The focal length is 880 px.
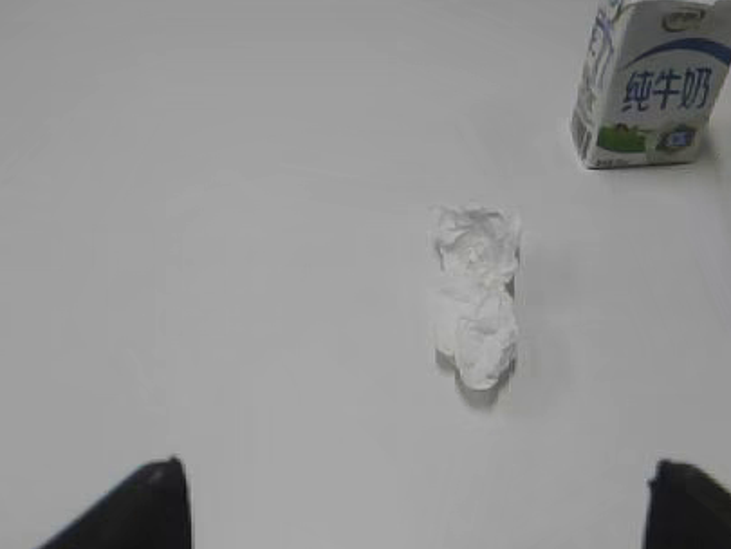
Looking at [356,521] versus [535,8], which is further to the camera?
[535,8]

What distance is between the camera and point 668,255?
17.84 inches

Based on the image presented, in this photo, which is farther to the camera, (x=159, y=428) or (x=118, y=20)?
(x=118, y=20)

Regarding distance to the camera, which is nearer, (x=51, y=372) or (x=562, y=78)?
(x=51, y=372)

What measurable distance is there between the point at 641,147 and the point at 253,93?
0.225 metres

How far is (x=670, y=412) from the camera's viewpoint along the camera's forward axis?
0.392 meters

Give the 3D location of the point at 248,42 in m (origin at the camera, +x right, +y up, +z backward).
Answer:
(-0.073, 0.145, -0.562)

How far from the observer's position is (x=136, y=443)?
0.381 metres

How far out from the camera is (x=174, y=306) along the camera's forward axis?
428 mm

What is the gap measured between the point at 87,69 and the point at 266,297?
0.680ft

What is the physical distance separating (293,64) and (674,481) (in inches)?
18.68

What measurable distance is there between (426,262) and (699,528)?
35.2 cm

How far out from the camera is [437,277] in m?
0.441

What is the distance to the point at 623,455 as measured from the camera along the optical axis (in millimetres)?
378

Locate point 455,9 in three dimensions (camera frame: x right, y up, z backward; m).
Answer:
(0.060, 0.175, -0.589)

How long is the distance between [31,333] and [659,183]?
1.094 ft

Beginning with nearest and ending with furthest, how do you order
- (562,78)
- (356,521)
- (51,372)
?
(356,521) < (51,372) < (562,78)

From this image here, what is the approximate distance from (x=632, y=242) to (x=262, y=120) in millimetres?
219

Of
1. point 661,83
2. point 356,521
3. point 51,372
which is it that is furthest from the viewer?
point 661,83

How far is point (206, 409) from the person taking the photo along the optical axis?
0.391 meters

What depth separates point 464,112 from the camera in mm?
523

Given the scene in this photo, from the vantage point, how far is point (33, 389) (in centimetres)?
39.7

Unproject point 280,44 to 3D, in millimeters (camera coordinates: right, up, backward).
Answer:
(-53, 144, -561)
